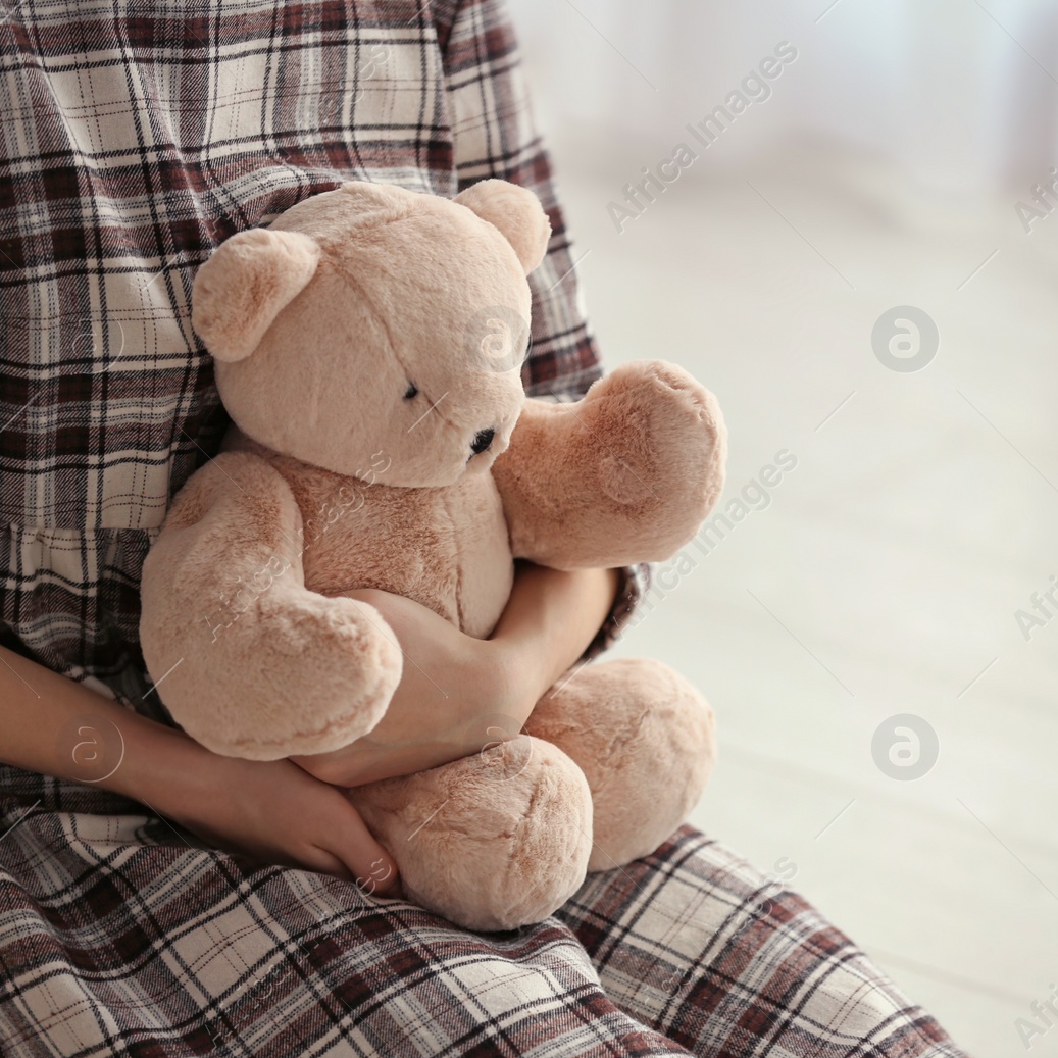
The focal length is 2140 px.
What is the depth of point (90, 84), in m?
0.918
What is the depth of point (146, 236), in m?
0.917
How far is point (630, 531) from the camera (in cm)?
95.9
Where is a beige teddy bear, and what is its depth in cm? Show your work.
Location: (435, 527)
Edge pixels: (323, 195), (546, 913)
Size in the image = √((546 - 323)² + (913 - 195)²) = 752 px
Physical size ≈ 32.0 cm
Depth = focal length · physical size / size in the image = 2140 · 32.0 / 752 = 91.1 cm
